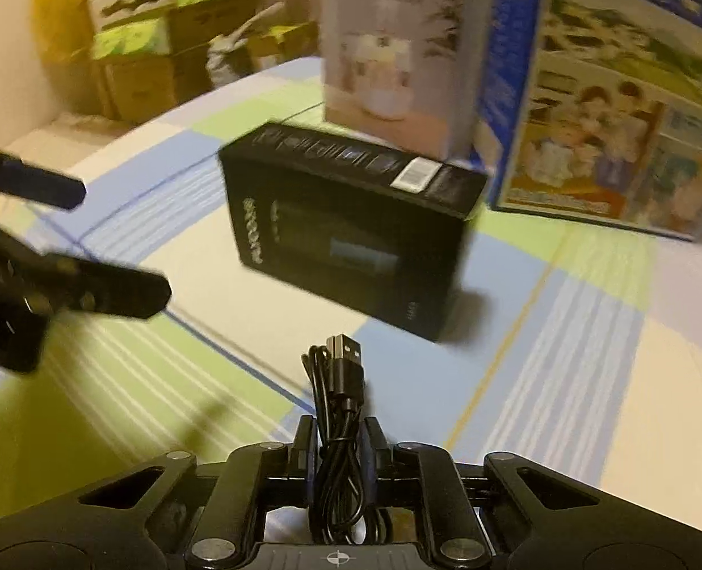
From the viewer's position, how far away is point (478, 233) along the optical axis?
28.0 centimetres

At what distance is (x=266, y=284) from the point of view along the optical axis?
238mm

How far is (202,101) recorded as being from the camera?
45.1 cm

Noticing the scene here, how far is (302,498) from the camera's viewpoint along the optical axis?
0.086 metres

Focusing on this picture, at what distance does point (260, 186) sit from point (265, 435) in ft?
0.380

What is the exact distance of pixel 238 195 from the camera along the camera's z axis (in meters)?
0.214

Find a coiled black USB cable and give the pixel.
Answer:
(341, 421)

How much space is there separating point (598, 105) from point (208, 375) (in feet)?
0.950

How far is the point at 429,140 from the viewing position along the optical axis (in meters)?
0.344

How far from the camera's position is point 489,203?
30.1 centimetres

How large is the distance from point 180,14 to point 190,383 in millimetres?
1027

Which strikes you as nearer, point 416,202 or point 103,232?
point 416,202

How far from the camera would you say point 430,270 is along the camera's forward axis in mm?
184

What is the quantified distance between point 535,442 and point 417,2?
0.304 m

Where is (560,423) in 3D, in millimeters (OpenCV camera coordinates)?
(101, 64, 179)

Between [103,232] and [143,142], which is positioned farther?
[143,142]

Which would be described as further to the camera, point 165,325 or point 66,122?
point 66,122

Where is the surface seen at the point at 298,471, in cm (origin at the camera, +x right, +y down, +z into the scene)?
(-1.2, 4.2, 8.9)
